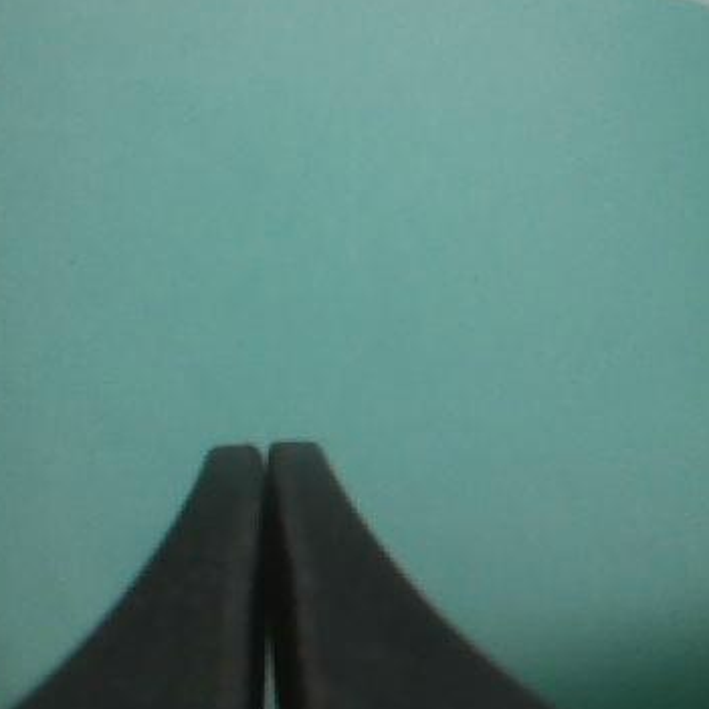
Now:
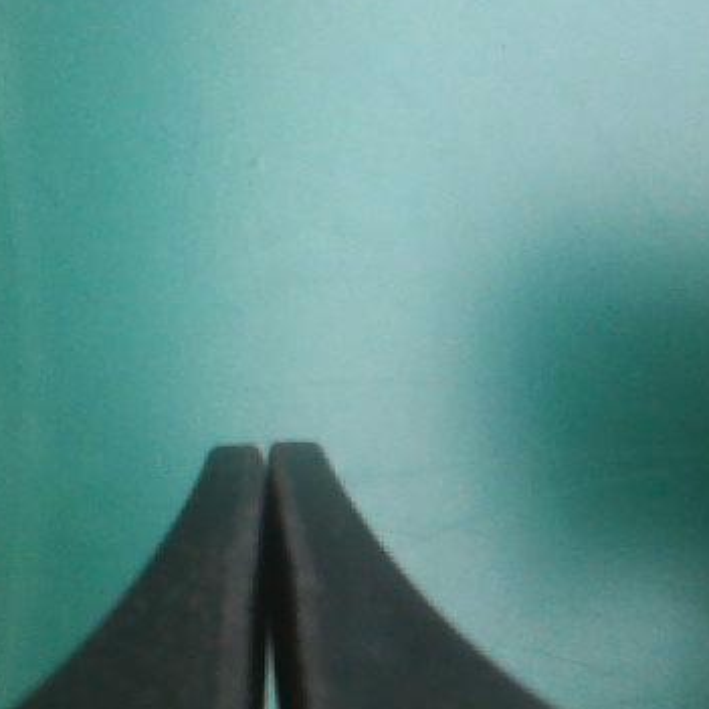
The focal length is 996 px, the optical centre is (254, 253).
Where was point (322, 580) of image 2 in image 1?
on the gripper
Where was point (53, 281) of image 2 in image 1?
out of view
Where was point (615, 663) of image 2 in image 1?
out of view
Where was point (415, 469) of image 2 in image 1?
out of view
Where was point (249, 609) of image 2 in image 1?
on the gripper
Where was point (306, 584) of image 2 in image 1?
on the gripper
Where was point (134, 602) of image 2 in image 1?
on the gripper
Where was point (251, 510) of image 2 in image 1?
on the gripper
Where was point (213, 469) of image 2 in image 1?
on the gripper
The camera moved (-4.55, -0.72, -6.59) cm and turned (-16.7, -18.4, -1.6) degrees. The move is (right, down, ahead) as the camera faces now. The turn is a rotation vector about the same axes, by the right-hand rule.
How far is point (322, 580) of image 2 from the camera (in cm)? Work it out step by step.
Match in image 1: it moves with the camera, so can't triangulate
Estimated depth ≈ 8.5 cm
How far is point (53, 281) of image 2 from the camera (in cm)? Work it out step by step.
Match in image 1: out of view, so can't triangulate
Estimated depth ≈ 31.3 cm
